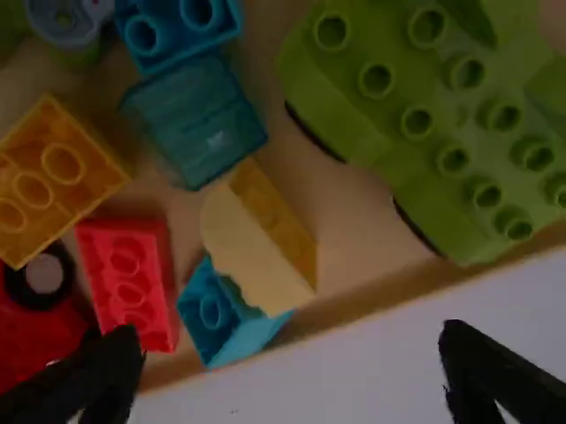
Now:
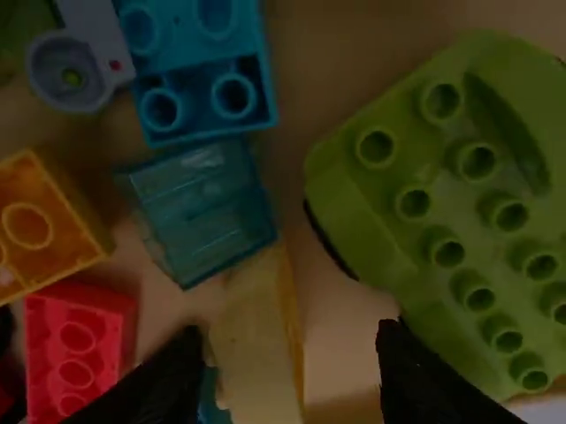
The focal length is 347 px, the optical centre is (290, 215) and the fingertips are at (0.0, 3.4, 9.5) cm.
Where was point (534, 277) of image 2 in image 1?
[501, 129]
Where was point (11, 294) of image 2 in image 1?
[63, 226]
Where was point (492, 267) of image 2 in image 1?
[460, 128]
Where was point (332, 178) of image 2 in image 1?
[299, 69]
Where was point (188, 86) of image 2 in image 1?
[162, 12]
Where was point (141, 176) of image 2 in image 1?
[142, 97]
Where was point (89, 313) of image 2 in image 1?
[128, 239]
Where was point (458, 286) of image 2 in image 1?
[432, 151]
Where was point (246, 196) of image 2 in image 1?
[234, 106]
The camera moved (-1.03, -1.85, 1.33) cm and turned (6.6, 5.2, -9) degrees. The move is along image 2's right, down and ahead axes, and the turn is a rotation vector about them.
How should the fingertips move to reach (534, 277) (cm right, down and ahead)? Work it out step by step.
Match in image 1: (501, 129)
Lens distortion: small
Corrected for the turn = (501, 129) rotated by (-6.6, -5.2, 9) degrees = (464, 203)
Parallax in y = 203 − 277 = -74 px
Pixels from centre = 203 − 215 = -12 px
Depth = (focal length × move down − pixels from centre × move ahead) / parallax = (347 × (-1.85) − (-12) × 1.33) / (-74) = (-641.95 − (-15.96)) / (-74) = -625.99 / (-74) = 8.5 cm
Right of the camera = (x − centre x) × depth / focal length = (534 − 290) × 8.5 / 347 = 6.0 cm
Down from the camera = (y − centre y) × depth / focal length = (277 − 215) × 8.5 / 347 = 1.5 cm
Offset = (right, down, depth) − fingertips = (6.0, 1.5, 8.5) − (0.0, 3.4, 9.5) = (6.0, -1.9, -1.0) cm
Between the fingers? no
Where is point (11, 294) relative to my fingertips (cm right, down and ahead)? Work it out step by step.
Match in image 1: (63, 226)
Lens distortion: small
Corrected for the turn = (63, 226) rotated by (-6.6, -5.2, 9) degrees = (12, 227)
Parallax in y = 227 − 294 = -67 px
Pixels from centre = 227 − 215 = 12 px
Depth = (focal length × move down − pixels from centre × move ahead) / parallax = (347 × (-1.85) − 12 × 1.33) / (-67) = (-641.95 − 15.96) / (-67) = -657.91 / (-67) = 9.8 cm
Right of the camera = (x − centre x) × depth / focal length = (11 − 290) × 9.8 / 347 = -7.9 cm
Down from the camera = (y − centre y) × depth / focal length = (294 − 215) × 9.8 / 347 = 2.2 cm
Offset = (right, down, depth) − fingertips = (-7.9, 2.2, 9.8) − (0.0, 3.4, 9.5) = (-7.9, -1.2, 0.3) cm
Between the fingers? no
